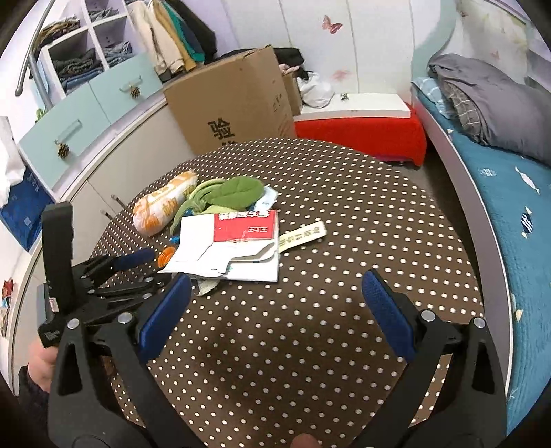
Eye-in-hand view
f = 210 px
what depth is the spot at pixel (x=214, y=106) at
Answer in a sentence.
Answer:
Along the camera's viewing axis, the spot at pixel (x=214, y=106) is 0.758 m out.
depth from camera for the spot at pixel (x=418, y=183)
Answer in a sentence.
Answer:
The camera is separated from the spot at pixel (x=418, y=183) by 1.058 m.
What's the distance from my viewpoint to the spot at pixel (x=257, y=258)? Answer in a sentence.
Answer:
Looking through the camera, the spot at pixel (x=257, y=258) is about 0.177 m away.
